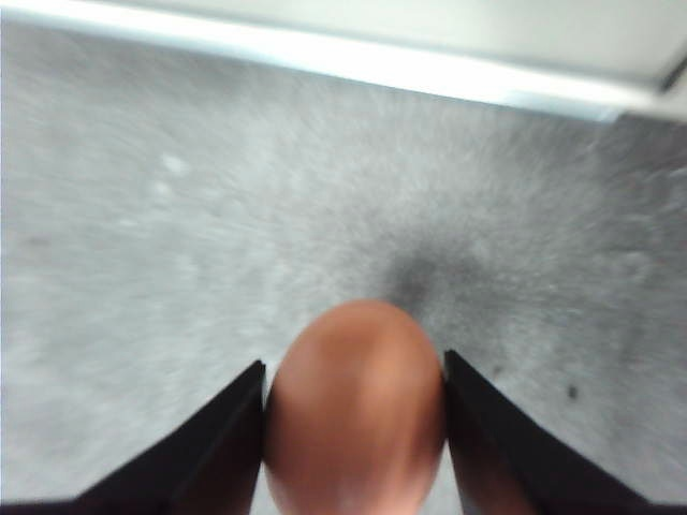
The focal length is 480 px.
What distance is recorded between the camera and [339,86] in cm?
18.7

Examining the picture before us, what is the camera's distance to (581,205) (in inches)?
6.48

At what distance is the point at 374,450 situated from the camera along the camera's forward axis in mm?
96

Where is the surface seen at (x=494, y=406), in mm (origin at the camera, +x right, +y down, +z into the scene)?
(27, 29, 93)

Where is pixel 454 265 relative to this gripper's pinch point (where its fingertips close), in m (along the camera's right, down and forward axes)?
(0.035, -0.026, 0.048)

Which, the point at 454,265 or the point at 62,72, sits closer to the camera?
the point at 454,265

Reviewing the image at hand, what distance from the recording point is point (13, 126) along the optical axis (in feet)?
0.713

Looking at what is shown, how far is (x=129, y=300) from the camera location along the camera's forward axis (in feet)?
0.642

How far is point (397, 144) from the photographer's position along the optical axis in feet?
0.590

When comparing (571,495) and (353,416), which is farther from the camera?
(353,416)

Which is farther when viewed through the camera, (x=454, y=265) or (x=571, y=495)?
(x=454, y=265)

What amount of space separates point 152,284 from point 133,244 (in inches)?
0.76

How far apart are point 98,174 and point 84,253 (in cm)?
3.4

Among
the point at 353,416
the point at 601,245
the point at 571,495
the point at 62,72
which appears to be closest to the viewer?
the point at 571,495

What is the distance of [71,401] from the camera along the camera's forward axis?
19.6 centimetres

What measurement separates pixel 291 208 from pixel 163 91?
77 mm

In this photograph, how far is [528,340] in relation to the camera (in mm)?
163

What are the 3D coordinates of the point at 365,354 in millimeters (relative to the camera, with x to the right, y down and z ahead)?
(3, 21, 102)

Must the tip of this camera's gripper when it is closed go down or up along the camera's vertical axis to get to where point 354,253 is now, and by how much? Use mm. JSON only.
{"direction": "up", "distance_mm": 30}

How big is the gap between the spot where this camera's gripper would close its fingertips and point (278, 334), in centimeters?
6.5

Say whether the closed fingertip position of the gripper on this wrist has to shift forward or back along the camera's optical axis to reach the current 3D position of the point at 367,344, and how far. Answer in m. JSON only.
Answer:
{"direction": "back", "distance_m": 0.019}

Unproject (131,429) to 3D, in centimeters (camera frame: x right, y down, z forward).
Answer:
(-8.6, 6.8, 18.9)

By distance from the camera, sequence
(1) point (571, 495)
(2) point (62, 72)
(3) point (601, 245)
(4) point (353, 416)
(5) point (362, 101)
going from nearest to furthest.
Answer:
(1) point (571, 495) → (4) point (353, 416) → (3) point (601, 245) → (5) point (362, 101) → (2) point (62, 72)

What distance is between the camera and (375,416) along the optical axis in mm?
97

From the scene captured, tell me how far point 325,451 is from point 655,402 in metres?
0.116

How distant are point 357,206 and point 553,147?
0.233 feet

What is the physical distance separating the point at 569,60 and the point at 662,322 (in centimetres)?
8.8
